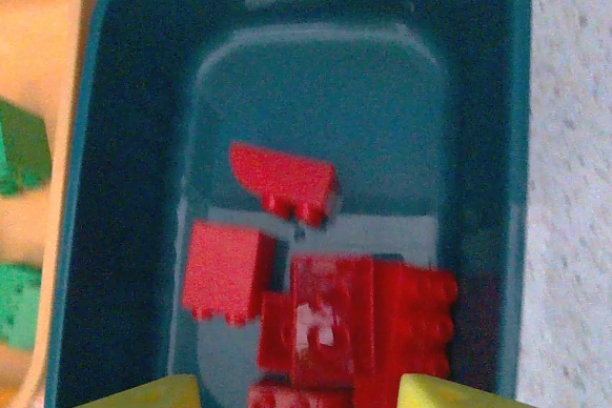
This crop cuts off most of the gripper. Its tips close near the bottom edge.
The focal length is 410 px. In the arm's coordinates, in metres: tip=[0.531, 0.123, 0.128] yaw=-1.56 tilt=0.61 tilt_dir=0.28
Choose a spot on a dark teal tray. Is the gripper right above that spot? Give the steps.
Dark teal tray: pixel (123, 144)
Spot straight below the gripper: (329, 350)
Gap right in the image ~ -0.090 m
Gap up in the image ~ 0.089 m
Image right, in the arm's axes = (cos(yaw), sin(yaw)) = (cos(-1.56), sin(-1.56)) = (0.011, -1.000)
Image up, in the arm's axes = (-sin(yaw), cos(yaw)) = (1.000, 0.011)
Move = gap right * image right + gap up * image up = -0.090 * (0.011, -1.000) + 0.089 * (1.000, 0.011) = (0.088, 0.091) m
Target = tip + move = (0.531, 0.123) + (0.088, 0.091) = (0.619, 0.214) m
Distance to move = sqrt(0.088**2 + 0.091**2) = 0.127 m
Lined up (within 0.02 m)? 0.127 >= 0.02, so no
